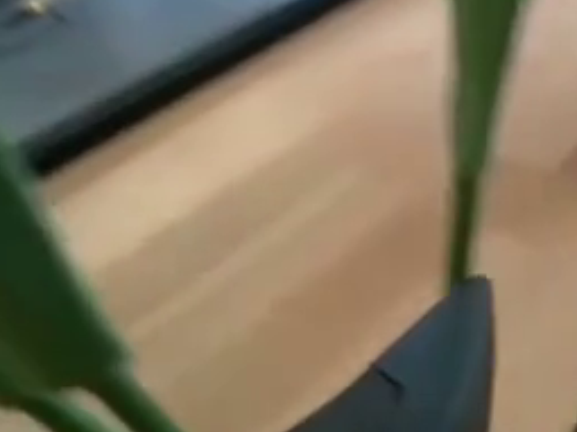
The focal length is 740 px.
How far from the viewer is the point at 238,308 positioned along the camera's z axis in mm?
365

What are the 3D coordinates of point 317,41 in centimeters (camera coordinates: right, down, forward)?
(2.3, -13.0, 55.1)

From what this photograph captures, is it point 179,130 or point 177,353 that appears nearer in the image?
point 177,353

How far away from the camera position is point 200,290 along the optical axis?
379 millimetres

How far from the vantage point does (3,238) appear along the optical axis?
0.080 m

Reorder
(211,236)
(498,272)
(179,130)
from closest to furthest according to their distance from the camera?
(498,272) → (211,236) → (179,130)

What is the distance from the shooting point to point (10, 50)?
2.737 meters

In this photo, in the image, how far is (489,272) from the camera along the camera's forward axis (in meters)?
0.341

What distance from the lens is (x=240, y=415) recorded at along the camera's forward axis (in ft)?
1.043

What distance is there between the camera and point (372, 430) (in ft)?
0.205

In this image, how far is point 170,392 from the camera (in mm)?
335

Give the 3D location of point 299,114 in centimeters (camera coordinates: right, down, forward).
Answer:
(0.9, -6.6, 48.3)

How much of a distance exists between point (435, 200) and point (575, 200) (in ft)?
0.246

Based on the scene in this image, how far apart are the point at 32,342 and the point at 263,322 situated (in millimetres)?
270

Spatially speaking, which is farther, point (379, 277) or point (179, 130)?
point (179, 130)

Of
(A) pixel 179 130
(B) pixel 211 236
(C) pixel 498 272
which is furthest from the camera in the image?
(A) pixel 179 130

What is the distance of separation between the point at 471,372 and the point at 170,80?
47.2 centimetres

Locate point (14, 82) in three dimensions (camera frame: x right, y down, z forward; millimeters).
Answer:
(-842, -428, 2551)

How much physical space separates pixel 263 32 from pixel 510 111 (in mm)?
210

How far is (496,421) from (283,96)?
0.287 meters

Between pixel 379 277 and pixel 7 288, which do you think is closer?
pixel 7 288

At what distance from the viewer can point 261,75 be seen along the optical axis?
52.8cm

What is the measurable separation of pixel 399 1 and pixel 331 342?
0.341 metres
